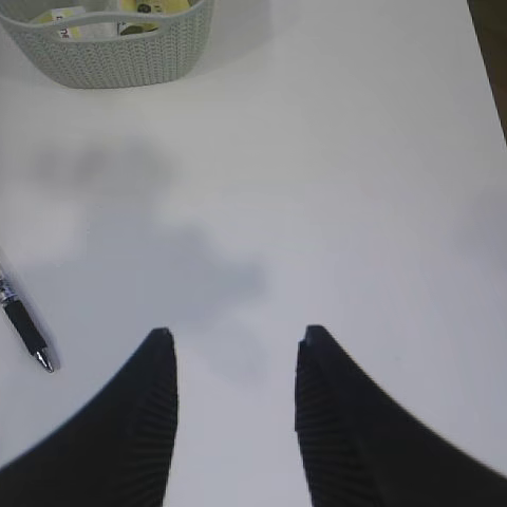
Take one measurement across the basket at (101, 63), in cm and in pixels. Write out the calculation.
True size ≈ 12.9 cm
Edges: (17, 44), (205, 44)
Apparent size = 205 − 17 = 188 px
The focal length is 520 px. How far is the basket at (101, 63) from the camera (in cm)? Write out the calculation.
Distance from the camera = focal length × true size / apparent size = 520 × 12.9 / 188 = 35.7 cm
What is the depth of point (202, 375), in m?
0.353
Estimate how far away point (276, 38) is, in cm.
43.7
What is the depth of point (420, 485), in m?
0.063
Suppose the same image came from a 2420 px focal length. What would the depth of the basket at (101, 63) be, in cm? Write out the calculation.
Distance from the camera = focal length × true size / apparent size = 2420 × 12.9 / 188 = 166.1 cm
